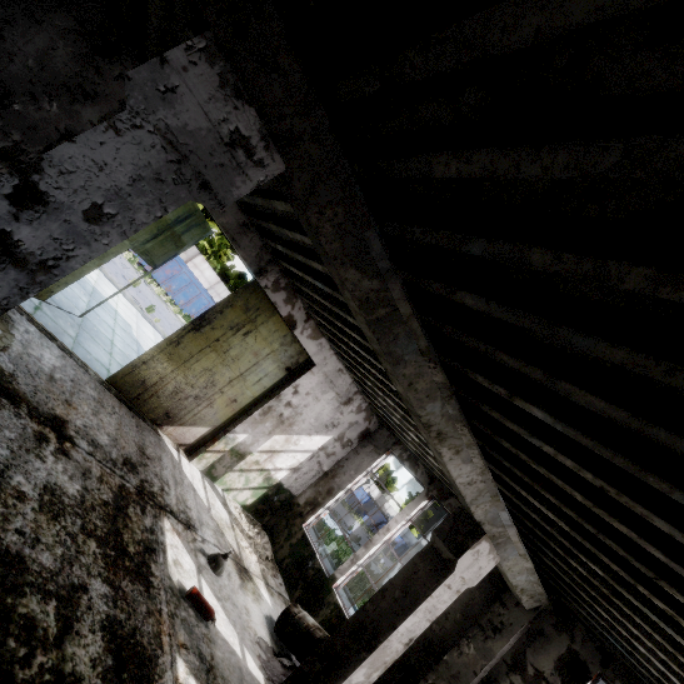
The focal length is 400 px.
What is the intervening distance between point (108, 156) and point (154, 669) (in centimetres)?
536

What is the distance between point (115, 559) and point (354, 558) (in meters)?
5.91

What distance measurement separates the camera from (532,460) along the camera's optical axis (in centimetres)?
394

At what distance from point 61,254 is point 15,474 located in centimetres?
391

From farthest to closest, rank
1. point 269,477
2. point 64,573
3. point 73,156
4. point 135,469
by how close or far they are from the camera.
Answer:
1. point 269,477
2. point 135,469
3. point 64,573
4. point 73,156

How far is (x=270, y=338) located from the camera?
10.2m

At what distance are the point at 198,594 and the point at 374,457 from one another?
6.34 m

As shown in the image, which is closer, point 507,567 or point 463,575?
point 463,575

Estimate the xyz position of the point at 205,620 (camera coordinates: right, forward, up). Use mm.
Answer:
(-1994, 6154, -4118)

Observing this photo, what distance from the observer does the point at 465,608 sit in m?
7.88

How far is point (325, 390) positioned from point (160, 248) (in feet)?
18.1

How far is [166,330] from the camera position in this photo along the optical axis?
19892 millimetres

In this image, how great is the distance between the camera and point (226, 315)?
31.2 ft

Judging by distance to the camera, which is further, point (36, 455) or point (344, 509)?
point (344, 509)

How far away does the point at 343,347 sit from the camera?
916 centimetres

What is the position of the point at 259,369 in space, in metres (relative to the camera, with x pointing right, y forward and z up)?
(-2.08, 10.37, -0.69)

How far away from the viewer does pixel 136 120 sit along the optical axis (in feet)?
7.39

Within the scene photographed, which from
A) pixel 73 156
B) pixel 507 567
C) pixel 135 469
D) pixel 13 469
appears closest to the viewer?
pixel 73 156

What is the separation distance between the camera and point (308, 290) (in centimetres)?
829

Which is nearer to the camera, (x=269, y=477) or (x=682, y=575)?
(x=682, y=575)

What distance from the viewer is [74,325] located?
9841mm

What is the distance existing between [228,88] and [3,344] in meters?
6.27

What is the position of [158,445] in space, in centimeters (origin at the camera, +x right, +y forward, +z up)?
(-401, 909, -227)
